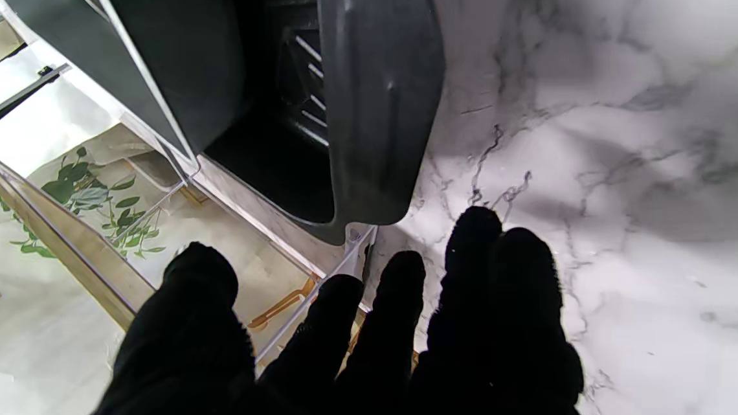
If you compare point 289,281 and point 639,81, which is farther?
point 289,281

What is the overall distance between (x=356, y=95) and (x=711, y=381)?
228 mm

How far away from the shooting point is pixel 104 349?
2.271ft

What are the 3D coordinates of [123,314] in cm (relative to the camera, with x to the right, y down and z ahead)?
(-17.4, 7.5, 23.4)

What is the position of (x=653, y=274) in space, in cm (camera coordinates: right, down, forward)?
(12.3, 2.9, 16.0)

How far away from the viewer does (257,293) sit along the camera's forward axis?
0.858 metres

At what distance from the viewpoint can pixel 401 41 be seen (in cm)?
8.3

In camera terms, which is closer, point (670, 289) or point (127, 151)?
point (670, 289)

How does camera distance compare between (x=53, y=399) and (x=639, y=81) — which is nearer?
(x=639, y=81)

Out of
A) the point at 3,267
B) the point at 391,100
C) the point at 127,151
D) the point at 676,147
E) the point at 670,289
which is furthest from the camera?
the point at 127,151

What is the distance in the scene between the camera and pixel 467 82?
0.149 meters

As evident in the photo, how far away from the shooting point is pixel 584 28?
112 millimetres

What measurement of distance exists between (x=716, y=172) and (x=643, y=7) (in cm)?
5.8

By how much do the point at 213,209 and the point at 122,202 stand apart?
23.2cm

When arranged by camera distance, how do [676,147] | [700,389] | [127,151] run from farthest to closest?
[127,151] > [700,389] > [676,147]

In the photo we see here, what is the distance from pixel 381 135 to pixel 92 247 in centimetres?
38.5

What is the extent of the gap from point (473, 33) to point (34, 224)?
1.116 feet

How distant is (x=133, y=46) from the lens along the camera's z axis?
0.501 ft

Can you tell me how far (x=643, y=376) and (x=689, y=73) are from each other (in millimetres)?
194

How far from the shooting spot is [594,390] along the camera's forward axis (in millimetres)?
266

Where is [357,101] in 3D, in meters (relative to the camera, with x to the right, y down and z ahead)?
(-0.004, -0.032, 0.107)

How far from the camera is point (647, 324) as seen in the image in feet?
0.606

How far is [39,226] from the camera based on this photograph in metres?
0.265
